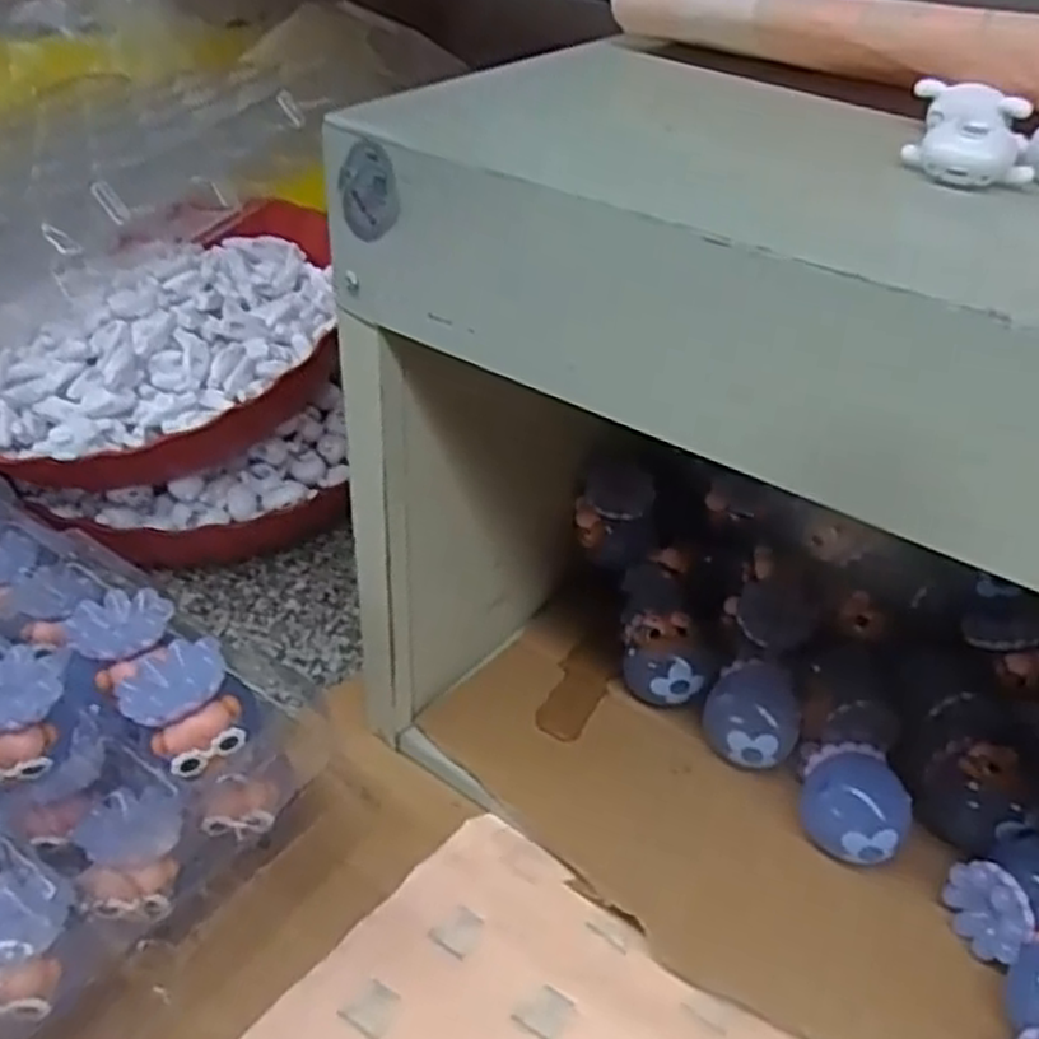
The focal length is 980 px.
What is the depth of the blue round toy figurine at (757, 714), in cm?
44.3
